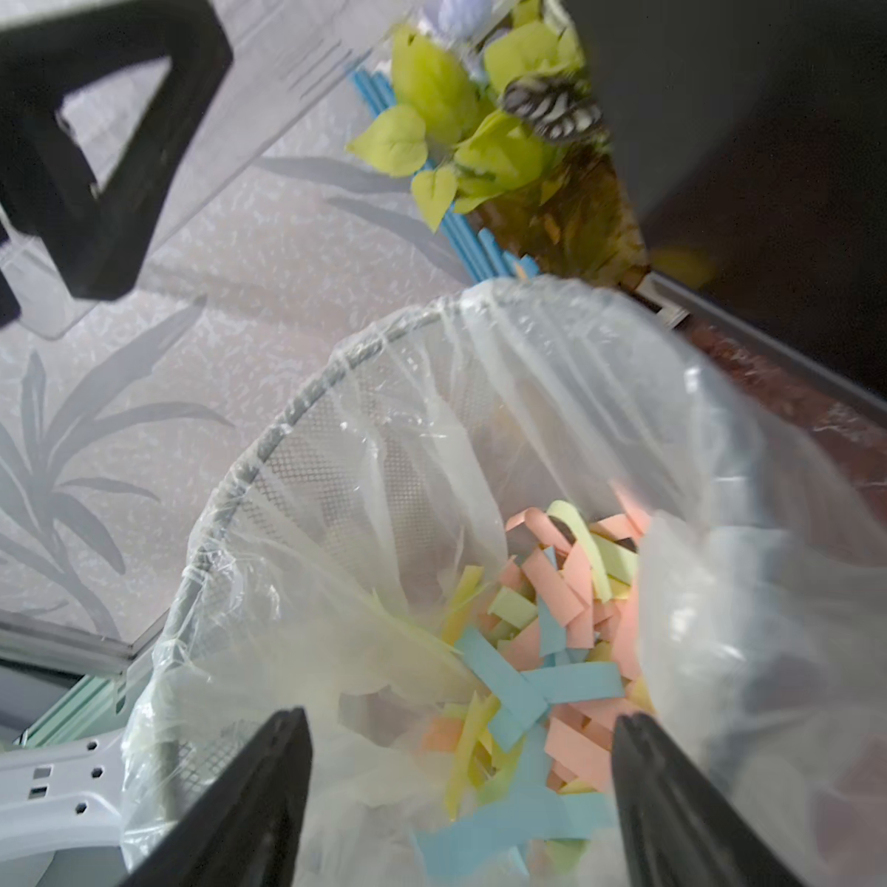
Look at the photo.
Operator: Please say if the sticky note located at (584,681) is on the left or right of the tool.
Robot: I'd say right.
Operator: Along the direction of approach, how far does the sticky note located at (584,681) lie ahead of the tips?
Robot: Approx. 148mm.
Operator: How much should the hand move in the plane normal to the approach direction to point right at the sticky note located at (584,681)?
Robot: Go 75mm right and 165mm down.
